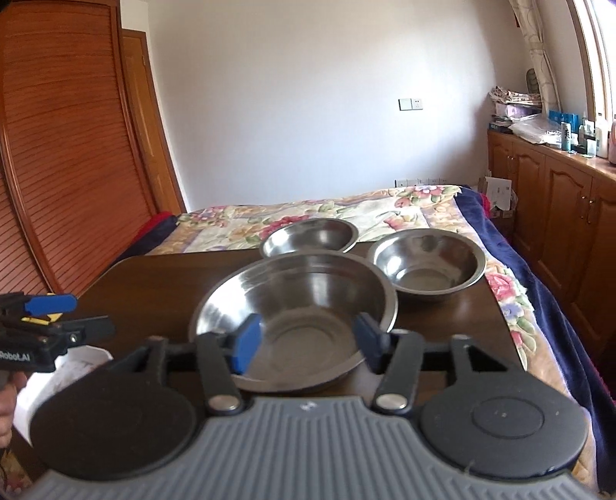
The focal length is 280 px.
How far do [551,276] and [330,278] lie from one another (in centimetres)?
141.5

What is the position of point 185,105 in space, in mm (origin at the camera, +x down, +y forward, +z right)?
(-1190, 1904, -998)

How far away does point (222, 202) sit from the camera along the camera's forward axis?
228.1 centimetres

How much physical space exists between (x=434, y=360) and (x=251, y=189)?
2223 mm

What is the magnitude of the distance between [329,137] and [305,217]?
0.934 m

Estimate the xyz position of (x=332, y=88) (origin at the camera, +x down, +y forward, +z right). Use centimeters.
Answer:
(-112.9, 170.7, 14.5)

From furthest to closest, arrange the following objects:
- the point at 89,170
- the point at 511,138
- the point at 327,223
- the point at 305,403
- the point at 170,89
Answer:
1. the point at 170,89
2. the point at 511,138
3. the point at 89,170
4. the point at 327,223
5. the point at 305,403

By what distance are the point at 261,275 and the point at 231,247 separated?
833mm

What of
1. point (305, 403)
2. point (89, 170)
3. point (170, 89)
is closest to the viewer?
point (305, 403)

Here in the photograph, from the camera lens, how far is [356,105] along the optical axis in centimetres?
173.9

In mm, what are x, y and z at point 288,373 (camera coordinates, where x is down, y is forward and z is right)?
(103, 232, -19)

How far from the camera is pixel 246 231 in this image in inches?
46.97

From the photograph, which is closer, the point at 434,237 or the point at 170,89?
the point at 434,237

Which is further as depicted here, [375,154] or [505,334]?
[375,154]

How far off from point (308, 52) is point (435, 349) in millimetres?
2073

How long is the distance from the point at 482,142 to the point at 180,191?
2.425 m

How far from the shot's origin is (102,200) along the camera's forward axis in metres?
0.942

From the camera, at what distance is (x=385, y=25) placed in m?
1.408

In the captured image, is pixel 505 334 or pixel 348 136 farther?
pixel 348 136

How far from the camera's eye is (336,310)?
0.912ft

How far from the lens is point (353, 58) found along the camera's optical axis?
5.173ft

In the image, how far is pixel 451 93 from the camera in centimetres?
155.2

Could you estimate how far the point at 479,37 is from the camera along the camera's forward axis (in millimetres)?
1275
